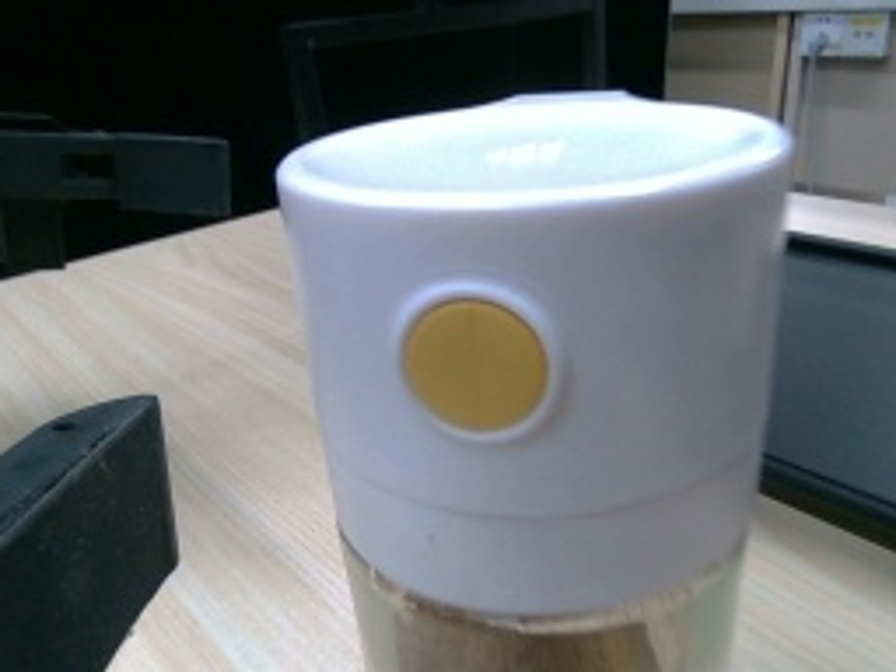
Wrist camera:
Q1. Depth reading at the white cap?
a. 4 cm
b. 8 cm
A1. b

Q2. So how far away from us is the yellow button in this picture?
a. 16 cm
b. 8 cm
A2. b

